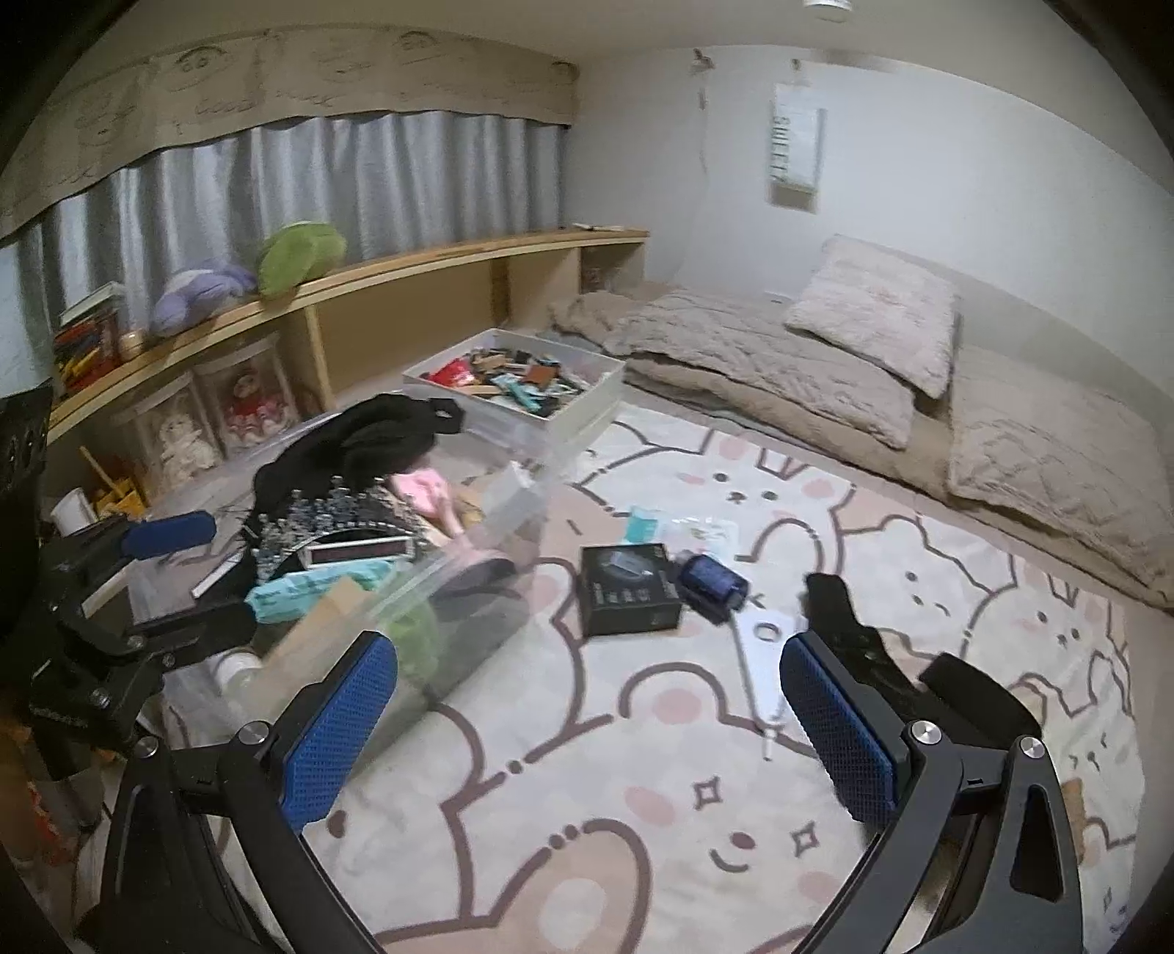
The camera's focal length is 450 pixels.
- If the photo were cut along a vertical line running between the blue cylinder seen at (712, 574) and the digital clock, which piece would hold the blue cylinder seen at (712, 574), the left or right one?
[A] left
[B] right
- B
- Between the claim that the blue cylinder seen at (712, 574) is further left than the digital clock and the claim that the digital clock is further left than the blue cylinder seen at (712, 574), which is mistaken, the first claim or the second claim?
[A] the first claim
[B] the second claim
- A
